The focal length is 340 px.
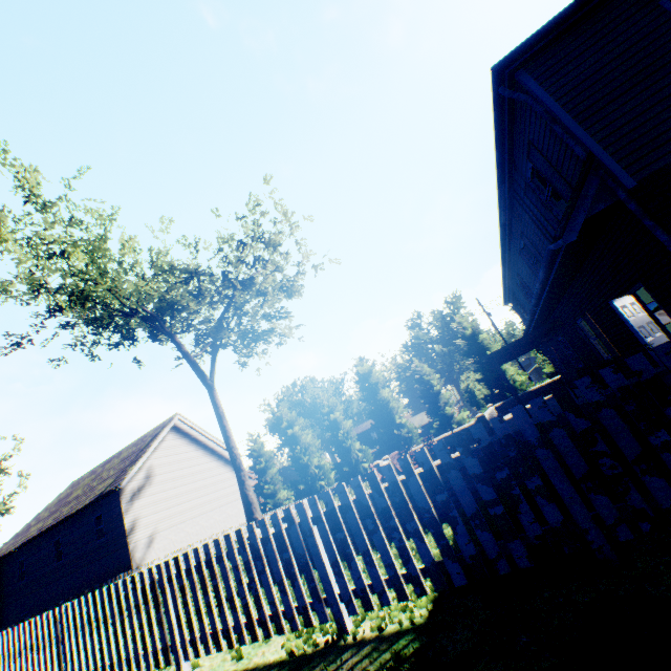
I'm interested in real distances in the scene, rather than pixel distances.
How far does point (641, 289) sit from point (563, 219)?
10754mm

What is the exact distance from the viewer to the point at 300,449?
3703cm

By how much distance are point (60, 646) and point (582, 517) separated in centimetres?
812

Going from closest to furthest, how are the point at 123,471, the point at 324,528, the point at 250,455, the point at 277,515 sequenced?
the point at 324,528 < the point at 277,515 < the point at 123,471 < the point at 250,455

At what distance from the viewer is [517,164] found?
29.8 feet

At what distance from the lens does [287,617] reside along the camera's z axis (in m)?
3.88

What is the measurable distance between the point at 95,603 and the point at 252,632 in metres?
3.19

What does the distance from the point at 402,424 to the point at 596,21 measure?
97.5 feet

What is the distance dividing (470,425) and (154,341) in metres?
18.7

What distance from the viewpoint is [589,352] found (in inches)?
517

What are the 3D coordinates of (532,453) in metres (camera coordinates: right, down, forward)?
(3.28, 1.97, 5.61)

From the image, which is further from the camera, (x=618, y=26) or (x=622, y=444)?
(x=618, y=26)

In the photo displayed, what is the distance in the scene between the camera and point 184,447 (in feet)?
86.3

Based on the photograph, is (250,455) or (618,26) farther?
(250,455)

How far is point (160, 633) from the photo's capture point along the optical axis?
15.4 feet

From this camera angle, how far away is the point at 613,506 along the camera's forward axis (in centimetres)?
274

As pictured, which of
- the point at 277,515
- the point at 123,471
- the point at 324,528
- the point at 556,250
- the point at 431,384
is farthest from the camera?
the point at 431,384

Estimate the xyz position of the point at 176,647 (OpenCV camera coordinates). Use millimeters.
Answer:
(-2143, 4209, 4527)

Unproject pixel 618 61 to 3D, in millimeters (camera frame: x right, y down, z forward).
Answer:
(4951, -4804, 5879)

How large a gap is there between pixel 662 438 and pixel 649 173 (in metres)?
5.10

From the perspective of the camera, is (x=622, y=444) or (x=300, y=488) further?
(x=300, y=488)

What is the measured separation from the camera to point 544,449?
301 centimetres

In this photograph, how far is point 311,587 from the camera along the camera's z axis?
3.80 meters
